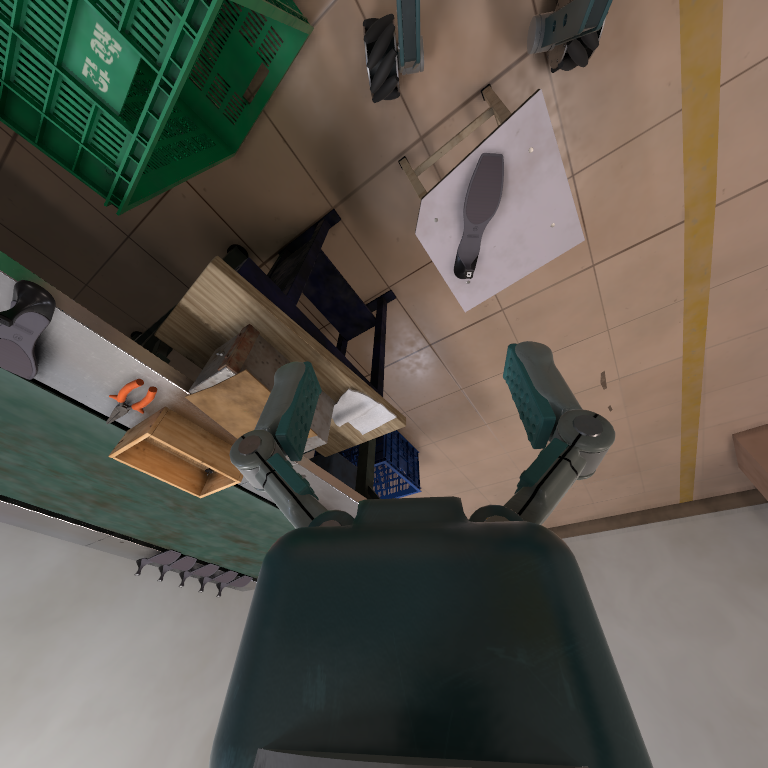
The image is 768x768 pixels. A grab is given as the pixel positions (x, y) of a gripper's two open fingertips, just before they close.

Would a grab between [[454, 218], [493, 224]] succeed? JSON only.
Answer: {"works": true}

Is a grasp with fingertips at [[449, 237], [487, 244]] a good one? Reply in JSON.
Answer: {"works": false, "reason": "slips"}

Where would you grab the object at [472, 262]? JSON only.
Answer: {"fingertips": [[456, 221], [490, 225]]}

